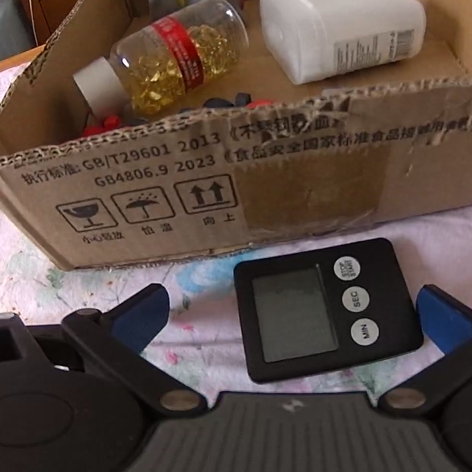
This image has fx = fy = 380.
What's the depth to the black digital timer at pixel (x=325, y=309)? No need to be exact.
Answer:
Around 14 cm
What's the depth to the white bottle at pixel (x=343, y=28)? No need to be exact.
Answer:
Around 19 cm
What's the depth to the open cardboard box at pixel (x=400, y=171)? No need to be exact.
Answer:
Around 14 cm
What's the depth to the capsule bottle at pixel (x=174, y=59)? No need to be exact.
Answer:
Around 17 cm
